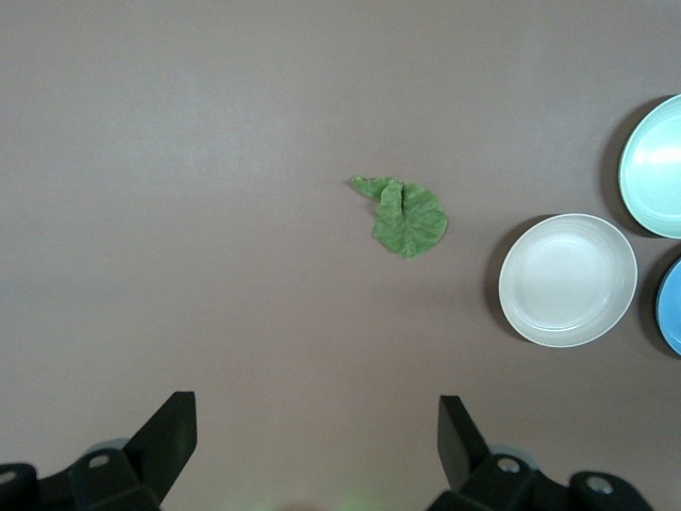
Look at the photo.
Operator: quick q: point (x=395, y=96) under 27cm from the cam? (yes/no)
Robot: no
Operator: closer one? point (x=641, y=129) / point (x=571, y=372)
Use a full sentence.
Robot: Of point (x=641, y=129) and point (x=571, y=372), the camera is closer to point (x=641, y=129).
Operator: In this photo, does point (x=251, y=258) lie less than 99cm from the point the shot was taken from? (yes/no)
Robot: yes
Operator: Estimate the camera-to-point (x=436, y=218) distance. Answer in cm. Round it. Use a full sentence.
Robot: The range from the camera to point (x=436, y=218) is 59cm.
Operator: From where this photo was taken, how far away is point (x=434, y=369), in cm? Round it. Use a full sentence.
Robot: The depth of point (x=434, y=369) is 64cm.
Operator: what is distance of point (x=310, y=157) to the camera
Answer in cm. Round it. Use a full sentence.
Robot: From where the picture was taken, point (x=310, y=157) is about 58cm away.
